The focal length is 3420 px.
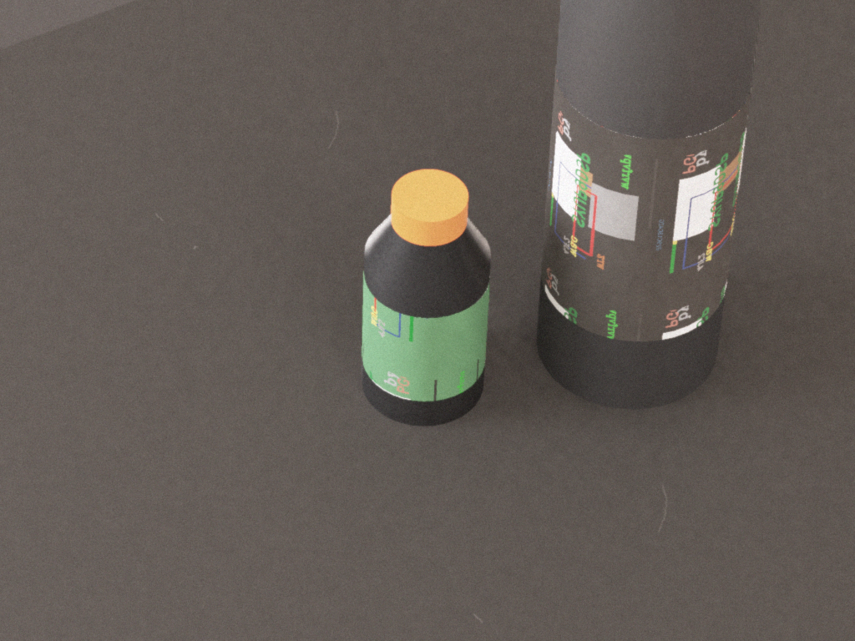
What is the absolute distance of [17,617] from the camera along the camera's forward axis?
1318 millimetres

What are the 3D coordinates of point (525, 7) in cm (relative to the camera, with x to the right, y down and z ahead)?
(4.5, -14.5, 158.1)

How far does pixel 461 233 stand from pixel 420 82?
216 mm

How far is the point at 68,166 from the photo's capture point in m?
1.50

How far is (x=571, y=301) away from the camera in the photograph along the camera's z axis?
1.38 meters

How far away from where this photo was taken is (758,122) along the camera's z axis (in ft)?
5.02

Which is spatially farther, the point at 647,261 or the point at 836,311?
the point at 836,311

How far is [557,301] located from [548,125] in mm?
161

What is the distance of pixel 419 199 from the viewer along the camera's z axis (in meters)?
1.33

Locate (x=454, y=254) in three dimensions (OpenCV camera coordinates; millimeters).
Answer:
(11, -26, 1341)

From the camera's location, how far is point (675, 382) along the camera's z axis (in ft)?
4.59

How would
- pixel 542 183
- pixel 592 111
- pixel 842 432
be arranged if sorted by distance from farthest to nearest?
1. pixel 542 183
2. pixel 842 432
3. pixel 592 111

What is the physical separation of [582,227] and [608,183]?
0.03 meters

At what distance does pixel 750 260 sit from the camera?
1468 millimetres

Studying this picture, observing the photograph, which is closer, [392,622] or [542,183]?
[392,622]

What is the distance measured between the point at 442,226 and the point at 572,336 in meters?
0.09

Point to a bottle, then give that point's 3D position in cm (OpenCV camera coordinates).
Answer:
(425, 304), at (-0.1, -0.6, 134.4)

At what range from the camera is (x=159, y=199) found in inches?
58.42
